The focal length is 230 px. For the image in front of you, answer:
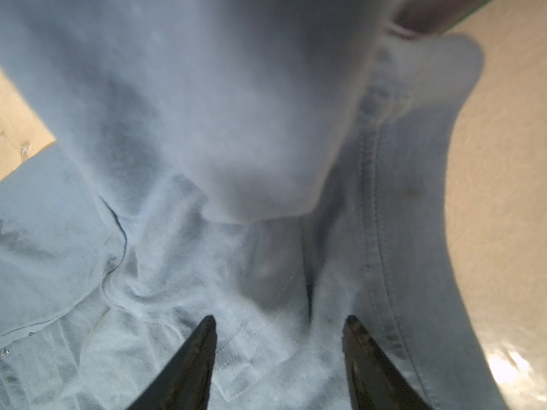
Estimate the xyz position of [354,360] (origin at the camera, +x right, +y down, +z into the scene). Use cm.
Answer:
(2.9, 5.2, 8.2)

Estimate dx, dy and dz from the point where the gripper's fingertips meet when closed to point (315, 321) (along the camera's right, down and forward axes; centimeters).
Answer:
(1.8, 0.3, 1.6)

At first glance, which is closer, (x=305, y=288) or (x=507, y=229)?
(x=507, y=229)

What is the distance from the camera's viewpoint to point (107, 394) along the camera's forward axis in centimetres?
18.4

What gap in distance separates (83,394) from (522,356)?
29.2 cm

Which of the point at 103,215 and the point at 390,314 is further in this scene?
the point at 103,215

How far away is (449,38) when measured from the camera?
0.08 m

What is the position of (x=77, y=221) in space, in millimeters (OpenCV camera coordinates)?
(-155, 12, 187)

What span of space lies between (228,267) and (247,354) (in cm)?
4.3

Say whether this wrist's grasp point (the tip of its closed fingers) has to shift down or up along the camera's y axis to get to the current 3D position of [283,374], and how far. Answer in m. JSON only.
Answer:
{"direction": "down", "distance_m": 0.032}

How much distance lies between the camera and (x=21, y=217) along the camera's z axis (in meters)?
0.23

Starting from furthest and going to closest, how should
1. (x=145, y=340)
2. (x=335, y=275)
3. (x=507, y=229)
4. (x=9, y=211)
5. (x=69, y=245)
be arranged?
(x=9, y=211) > (x=69, y=245) > (x=145, y=340) > (x=335, y=275) > (x=507, y=229)

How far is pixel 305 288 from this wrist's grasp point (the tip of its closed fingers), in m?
0.03

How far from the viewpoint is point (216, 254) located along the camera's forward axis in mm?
126

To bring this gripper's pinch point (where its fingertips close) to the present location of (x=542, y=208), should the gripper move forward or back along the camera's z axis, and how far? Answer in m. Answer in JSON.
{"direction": "back", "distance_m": 0.021}

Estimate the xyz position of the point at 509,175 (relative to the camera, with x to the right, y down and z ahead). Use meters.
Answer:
(0.081, -0.009, 0.076)

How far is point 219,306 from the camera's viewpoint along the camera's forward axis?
0.417ft

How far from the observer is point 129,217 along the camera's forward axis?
0.15m

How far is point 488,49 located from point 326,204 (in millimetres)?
76

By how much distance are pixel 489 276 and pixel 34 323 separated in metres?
0.35

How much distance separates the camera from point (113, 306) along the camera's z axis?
0.549ft

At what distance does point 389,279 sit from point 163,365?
149 mm

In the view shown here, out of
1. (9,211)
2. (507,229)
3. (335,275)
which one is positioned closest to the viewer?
(507,229)

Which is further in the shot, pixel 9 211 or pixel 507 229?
pixel 9 211

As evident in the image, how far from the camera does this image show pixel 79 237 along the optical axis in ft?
0.61

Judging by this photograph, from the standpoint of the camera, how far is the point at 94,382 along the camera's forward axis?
0.19 meters

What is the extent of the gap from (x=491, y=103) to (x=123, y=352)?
0.24 m
